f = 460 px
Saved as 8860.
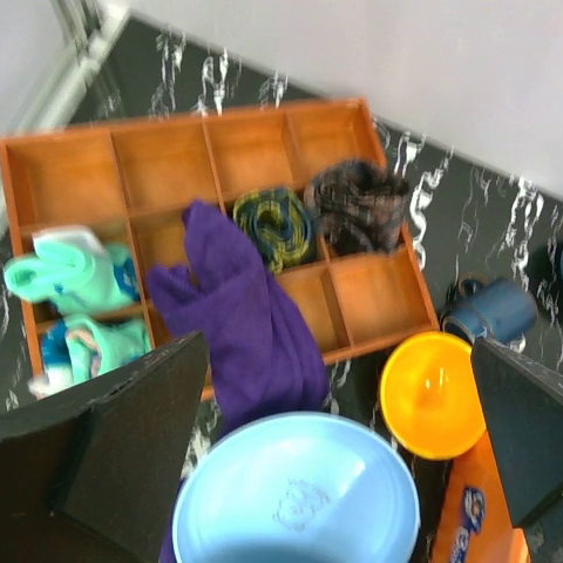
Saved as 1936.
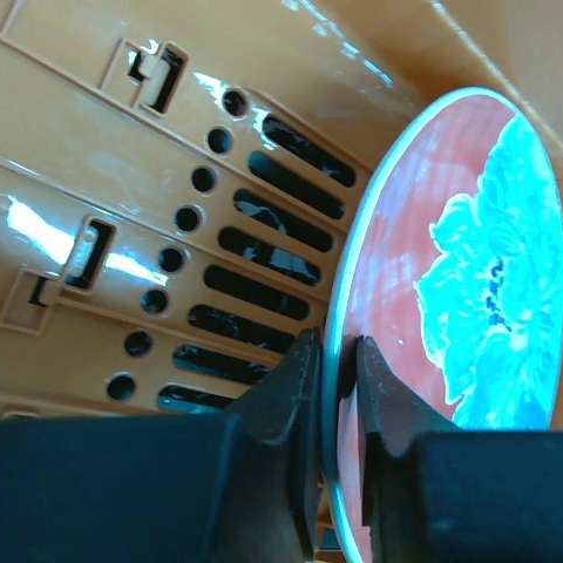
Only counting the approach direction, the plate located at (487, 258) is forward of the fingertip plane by 81 mm.
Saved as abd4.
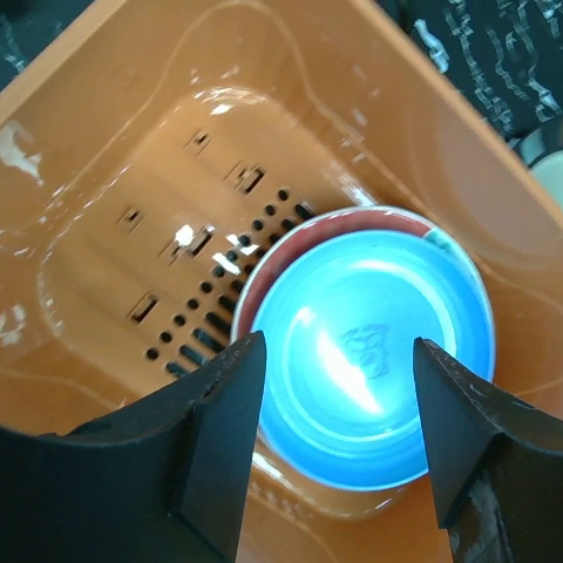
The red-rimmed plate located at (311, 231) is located 203 mm from the end effector's fingertips.
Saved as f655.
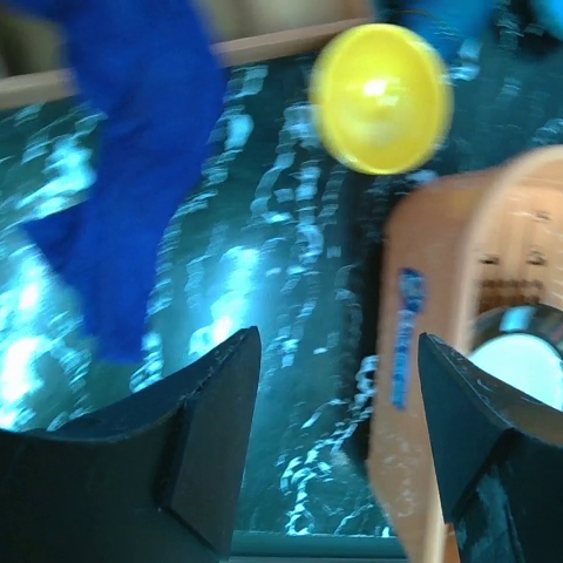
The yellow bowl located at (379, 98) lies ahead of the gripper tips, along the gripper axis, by 287 mm.
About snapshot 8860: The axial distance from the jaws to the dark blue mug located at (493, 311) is 193 mm.
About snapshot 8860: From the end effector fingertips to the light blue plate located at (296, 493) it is 302 mm.
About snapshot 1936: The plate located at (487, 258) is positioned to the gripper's right.
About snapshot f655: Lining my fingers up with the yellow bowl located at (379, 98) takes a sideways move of 27 mm right.
